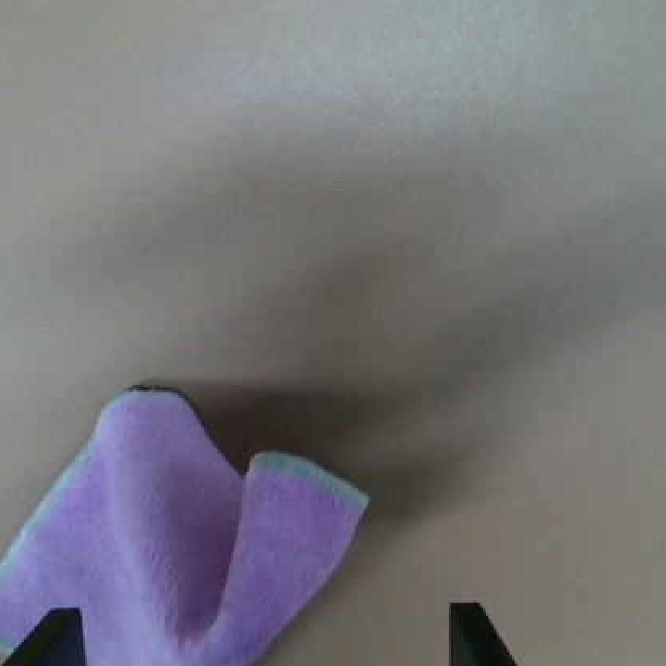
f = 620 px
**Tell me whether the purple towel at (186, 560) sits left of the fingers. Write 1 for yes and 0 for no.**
1

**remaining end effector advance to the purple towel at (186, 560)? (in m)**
0.04 metres.

